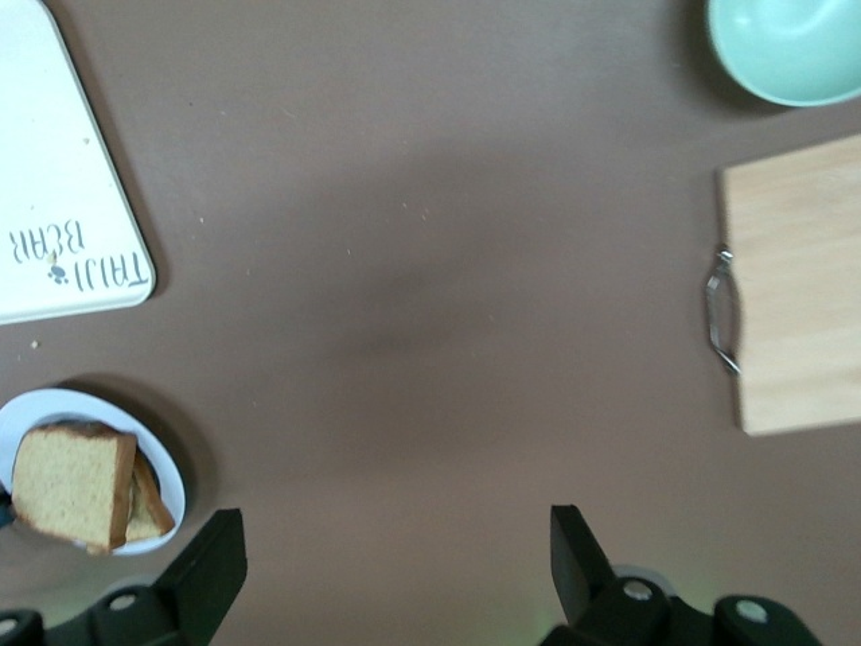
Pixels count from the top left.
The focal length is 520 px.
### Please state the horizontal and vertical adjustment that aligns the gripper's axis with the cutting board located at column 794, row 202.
Roughly 27.6 cm to the right and 12.4 cm up.

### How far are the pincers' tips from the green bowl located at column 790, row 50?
Roughly 38.8 cm.

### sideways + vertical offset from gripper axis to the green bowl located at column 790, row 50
The in-plane displacement from the gripper axis to the green bowl located at column 790, row 50 amounts to 24.9 cm to the right and 21.9 cm up.

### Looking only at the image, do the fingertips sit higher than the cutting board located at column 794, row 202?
No.

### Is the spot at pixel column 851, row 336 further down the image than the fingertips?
No.

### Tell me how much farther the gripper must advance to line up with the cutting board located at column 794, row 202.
Something like 22.6 cm.

